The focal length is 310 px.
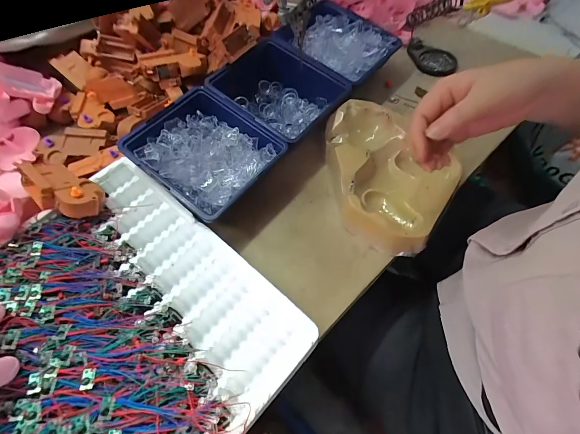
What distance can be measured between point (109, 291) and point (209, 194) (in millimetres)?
143

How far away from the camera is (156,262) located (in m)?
0.36

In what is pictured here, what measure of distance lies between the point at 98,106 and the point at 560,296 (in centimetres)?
61.6

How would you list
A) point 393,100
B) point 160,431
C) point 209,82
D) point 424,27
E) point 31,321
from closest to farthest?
point 160,431, point 31,321, point 209,82, point 393,100, point 424,27

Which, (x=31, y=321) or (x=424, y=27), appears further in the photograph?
(x=424, y=27)

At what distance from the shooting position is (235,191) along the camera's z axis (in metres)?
0.37

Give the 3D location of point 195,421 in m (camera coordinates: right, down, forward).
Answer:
(-0.076, 0.166, 0.252)

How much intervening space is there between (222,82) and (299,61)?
127 millimetres

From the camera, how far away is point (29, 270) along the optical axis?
0.32 meters

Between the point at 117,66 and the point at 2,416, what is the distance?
48.6 cm

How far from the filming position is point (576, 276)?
177mm

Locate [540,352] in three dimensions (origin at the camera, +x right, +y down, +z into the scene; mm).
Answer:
(143, 77, 177)

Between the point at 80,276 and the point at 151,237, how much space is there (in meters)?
0.08

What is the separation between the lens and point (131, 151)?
0.38 m

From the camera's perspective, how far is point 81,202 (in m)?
0.35

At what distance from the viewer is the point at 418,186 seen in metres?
0.38

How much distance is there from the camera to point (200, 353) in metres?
0.29

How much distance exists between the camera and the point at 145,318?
0.31m

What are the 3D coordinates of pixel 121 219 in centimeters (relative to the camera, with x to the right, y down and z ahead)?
(-21.0, 0.4, 38.7)

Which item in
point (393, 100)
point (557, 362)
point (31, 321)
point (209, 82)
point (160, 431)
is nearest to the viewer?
point (557, 362)

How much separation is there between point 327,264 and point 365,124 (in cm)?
20.5

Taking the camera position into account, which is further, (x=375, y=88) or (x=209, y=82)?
(x=375, y=88)

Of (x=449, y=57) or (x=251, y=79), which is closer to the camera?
(x=251, y=79)
